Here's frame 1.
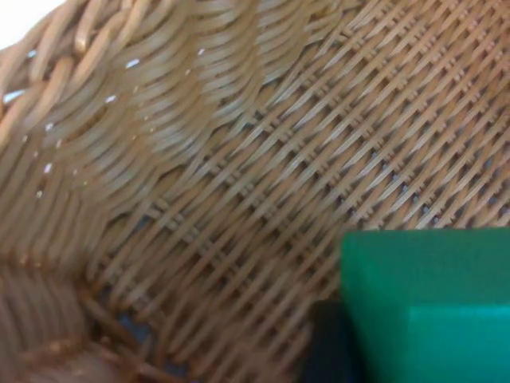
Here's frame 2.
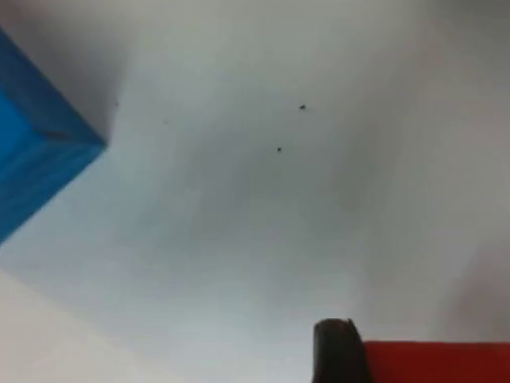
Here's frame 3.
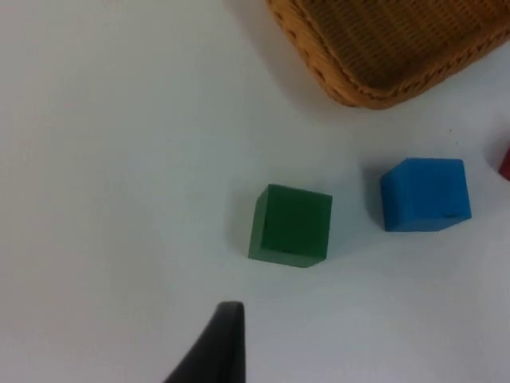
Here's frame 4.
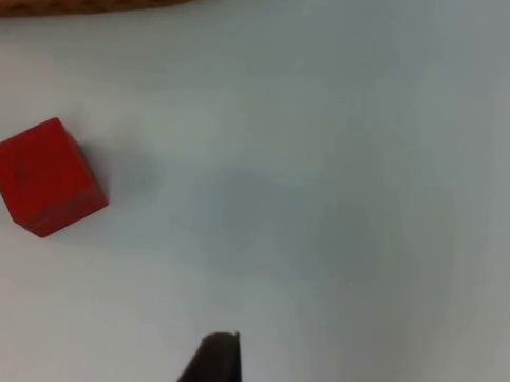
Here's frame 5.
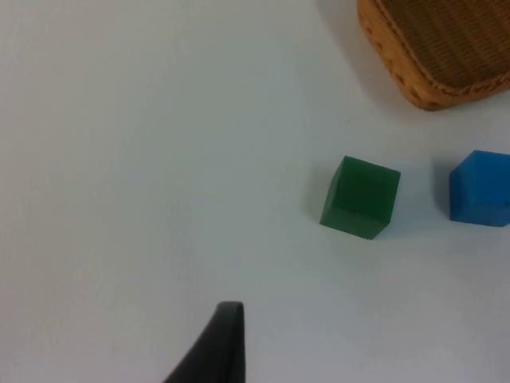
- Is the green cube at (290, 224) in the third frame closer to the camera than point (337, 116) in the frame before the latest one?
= Yes
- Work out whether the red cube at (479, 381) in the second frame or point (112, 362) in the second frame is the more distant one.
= point (112, 362) in the second frame
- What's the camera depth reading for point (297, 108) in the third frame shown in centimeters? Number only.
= 43.7
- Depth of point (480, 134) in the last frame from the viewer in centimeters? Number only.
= 49.3
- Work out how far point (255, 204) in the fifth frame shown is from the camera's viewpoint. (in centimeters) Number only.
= 44.3
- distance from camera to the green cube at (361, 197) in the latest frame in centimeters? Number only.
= 40.0
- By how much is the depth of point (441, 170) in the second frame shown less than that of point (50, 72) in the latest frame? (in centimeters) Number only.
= 30.9
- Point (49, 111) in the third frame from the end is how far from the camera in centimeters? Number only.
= 39.1
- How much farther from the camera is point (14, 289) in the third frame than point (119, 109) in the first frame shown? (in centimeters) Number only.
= 23.7
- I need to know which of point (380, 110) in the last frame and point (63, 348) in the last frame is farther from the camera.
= point (380, 110) in the last frame
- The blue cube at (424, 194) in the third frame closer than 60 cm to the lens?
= Yes
